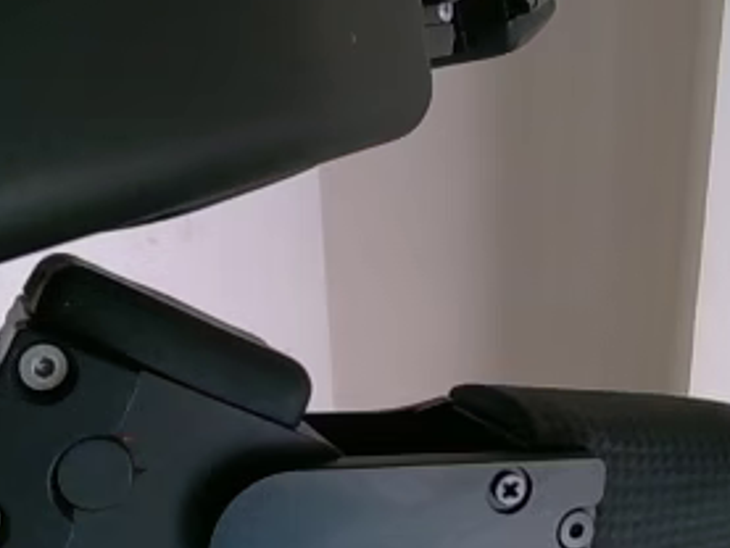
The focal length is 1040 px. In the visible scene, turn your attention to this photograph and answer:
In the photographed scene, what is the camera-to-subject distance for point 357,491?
3.41 inches

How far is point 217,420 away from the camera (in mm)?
84

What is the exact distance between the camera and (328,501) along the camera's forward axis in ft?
0.280

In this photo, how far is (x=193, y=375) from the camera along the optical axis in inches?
3.28
